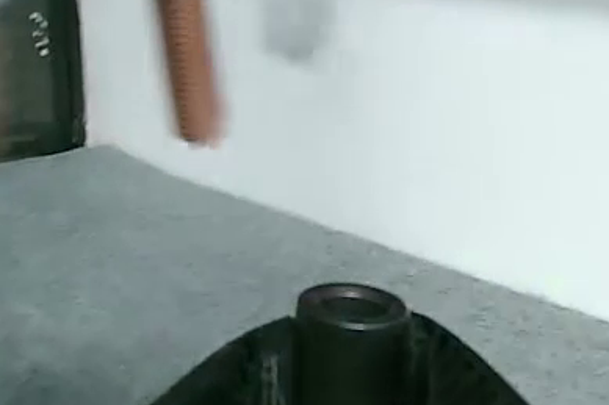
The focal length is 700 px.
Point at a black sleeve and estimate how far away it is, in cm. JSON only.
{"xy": [337, 394], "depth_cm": 10.9}
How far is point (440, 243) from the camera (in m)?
0.538
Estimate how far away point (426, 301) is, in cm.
48.0
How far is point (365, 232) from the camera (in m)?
0.575
